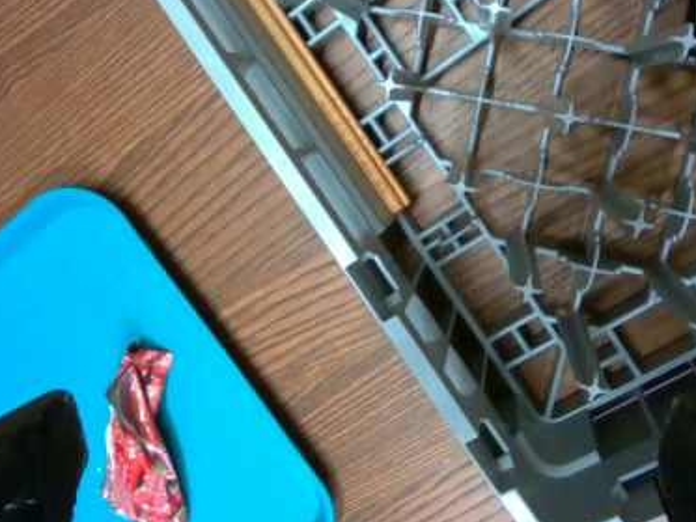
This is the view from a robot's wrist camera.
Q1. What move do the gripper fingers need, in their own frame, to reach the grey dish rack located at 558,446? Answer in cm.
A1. right by 9.9 cm; down by 17.8 cm; forward by 16.6 cm

